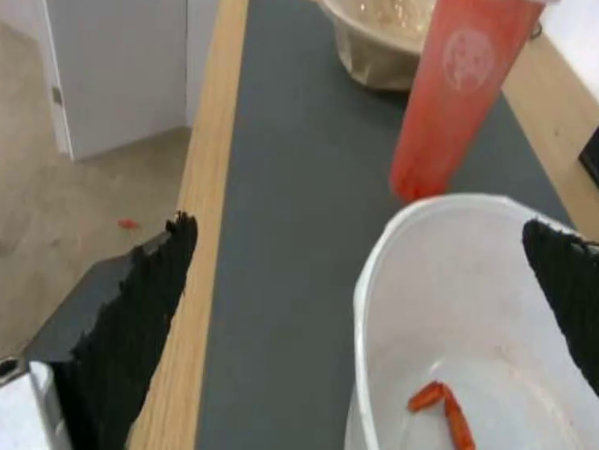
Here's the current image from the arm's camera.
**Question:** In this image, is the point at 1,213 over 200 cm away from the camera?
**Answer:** No.

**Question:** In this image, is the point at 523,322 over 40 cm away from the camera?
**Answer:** No.

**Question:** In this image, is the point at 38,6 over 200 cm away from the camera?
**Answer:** No.

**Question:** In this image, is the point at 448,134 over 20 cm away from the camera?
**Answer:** Yes.

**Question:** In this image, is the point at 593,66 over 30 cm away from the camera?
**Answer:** Yes.

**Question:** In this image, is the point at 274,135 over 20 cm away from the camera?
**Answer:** Yes.

